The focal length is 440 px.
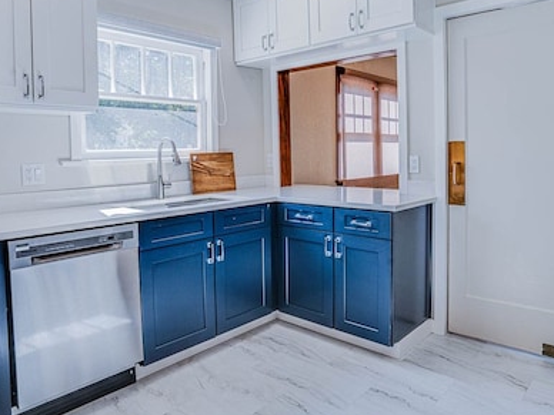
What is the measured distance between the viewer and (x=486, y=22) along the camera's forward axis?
8.78ft

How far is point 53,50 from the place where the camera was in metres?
2.21

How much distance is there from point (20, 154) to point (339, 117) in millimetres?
2731

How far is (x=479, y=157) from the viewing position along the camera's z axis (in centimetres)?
282

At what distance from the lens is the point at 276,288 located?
10.5ft

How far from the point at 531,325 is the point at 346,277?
112cm

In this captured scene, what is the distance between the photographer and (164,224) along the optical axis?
243 centimetres

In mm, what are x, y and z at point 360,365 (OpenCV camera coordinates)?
(472, 895, 2620)

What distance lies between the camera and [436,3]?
2788 millimetres

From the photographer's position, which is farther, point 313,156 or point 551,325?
point 313,156

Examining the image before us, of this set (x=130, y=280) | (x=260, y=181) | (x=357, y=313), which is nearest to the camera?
(x=130, y=280)

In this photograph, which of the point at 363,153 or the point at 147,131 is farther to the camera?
the point at 363,153

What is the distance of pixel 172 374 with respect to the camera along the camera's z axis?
252 cm

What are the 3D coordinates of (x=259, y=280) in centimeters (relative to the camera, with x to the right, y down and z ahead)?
(-13, 49, 306)

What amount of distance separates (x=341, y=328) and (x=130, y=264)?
139cm

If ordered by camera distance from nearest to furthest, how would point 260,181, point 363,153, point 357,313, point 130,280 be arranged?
1. point 130,280
2. point 357,313
3. point 260,181
4. point 363,153

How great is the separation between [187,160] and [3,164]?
124 cm

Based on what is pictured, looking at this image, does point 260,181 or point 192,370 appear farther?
point 260,181

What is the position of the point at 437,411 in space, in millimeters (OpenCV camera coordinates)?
(748, 947, 2178)

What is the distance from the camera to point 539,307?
2.71 metres

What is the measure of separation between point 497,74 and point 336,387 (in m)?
2.06

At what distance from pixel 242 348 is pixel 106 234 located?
118 centimetres

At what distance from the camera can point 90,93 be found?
237 cm
